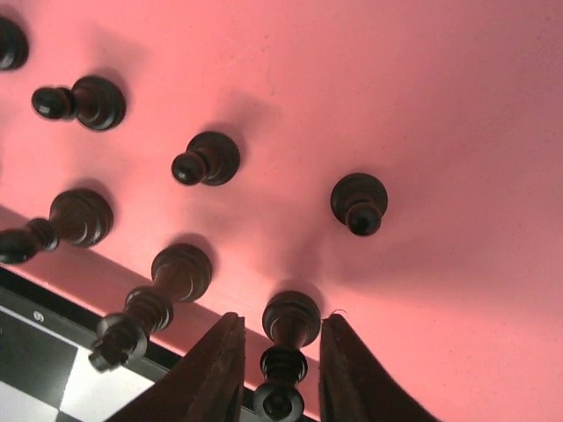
> please estimate depth for the spot at <346, 327>
Use mm. Just the number.
81
> please estimate depth for the spot at <259, 76>
Use mm. Just the number.
94
> please estimate depth for the spot at <23, 70>
Use mm. Just the number.
103
> please estimate depth for the spot at <405, 177>
Use mm. Just the number.
96
> please estimate depth for the spot at <128, 109>
Use mm. Just the number.
102
> please estimate depth for the spot at <419, 357>
Use mm. Just the number.
113
> What's the range from the camera to the spot at <163, 257>? Use mm. Just the number.
108
> What is the distance between the spot at <163, 257> and the spot at <419, 357>, measured point to point? Use mm. Just the number.
89
